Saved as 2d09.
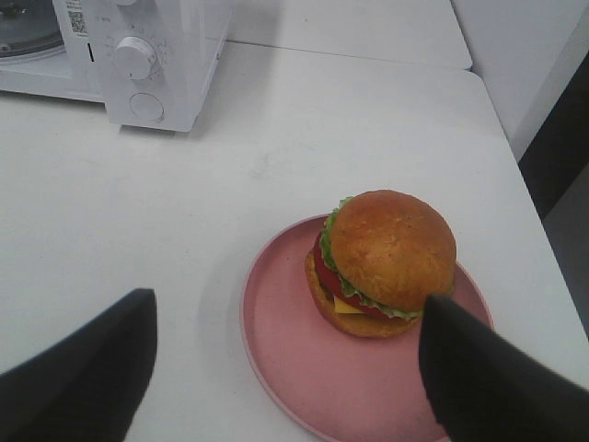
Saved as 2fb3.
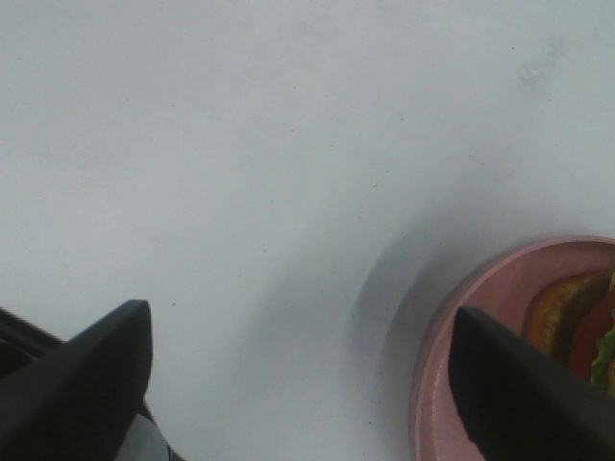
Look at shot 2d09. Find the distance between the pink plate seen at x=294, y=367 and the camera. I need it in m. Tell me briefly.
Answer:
Approximately 0.338 m.
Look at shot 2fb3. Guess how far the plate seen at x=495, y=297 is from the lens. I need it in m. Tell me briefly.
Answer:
0.262 m, roughly.
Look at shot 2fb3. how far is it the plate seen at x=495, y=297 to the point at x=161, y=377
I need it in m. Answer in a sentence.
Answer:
That's roughly 0.187 m.
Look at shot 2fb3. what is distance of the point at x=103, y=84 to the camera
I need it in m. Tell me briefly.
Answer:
Looks like 0.267 m.
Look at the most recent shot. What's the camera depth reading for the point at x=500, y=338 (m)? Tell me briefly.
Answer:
Approximately 0.106 m.
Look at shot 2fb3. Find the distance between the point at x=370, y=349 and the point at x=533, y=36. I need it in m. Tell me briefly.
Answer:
0.212 m or so.
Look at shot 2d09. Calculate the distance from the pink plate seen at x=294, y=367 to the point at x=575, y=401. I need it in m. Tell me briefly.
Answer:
About 0.280 m apart.
